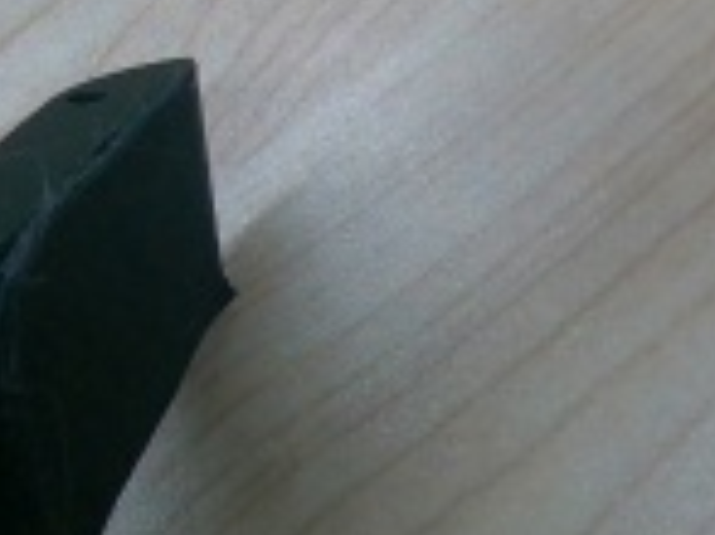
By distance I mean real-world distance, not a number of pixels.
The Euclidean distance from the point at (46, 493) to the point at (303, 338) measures 37 mm.
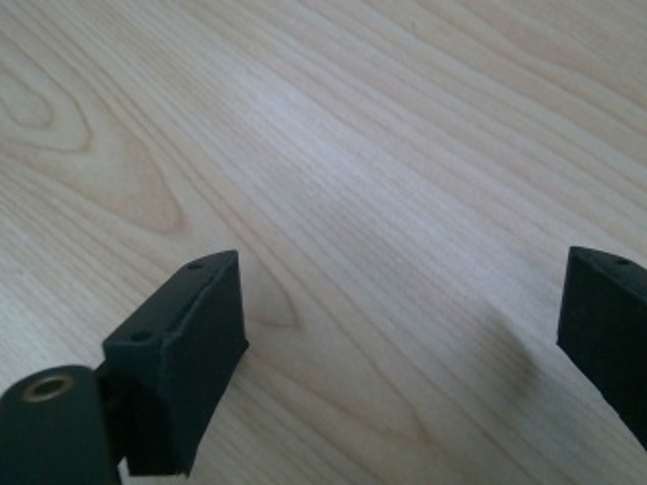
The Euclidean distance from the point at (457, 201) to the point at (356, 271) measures 37 mm.
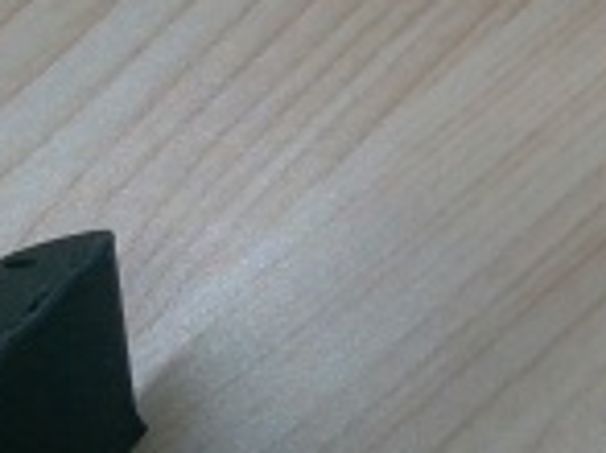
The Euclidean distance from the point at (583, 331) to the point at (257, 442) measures 42 mm.
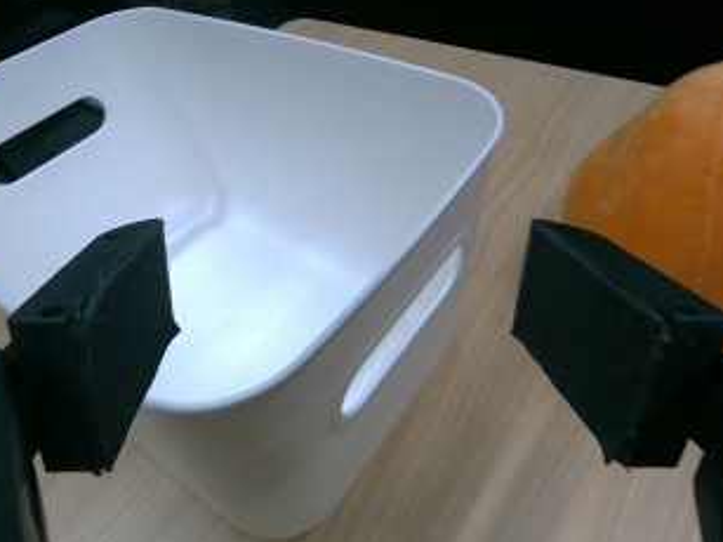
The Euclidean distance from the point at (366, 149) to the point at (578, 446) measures 191 mm.
